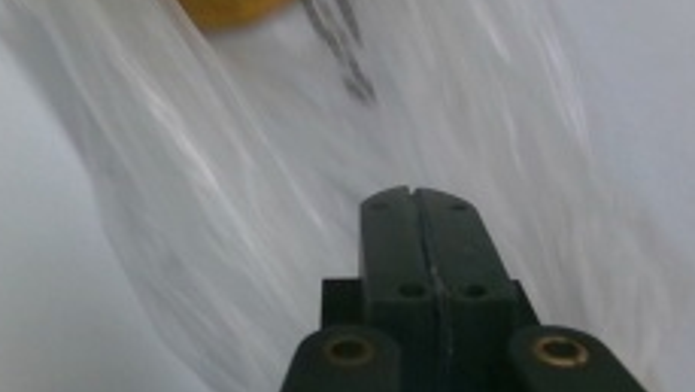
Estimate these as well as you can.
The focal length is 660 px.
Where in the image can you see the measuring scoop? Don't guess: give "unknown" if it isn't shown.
unknown
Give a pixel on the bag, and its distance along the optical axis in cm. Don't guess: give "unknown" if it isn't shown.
column 244, row 189, 16 cm
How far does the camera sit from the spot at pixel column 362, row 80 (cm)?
17
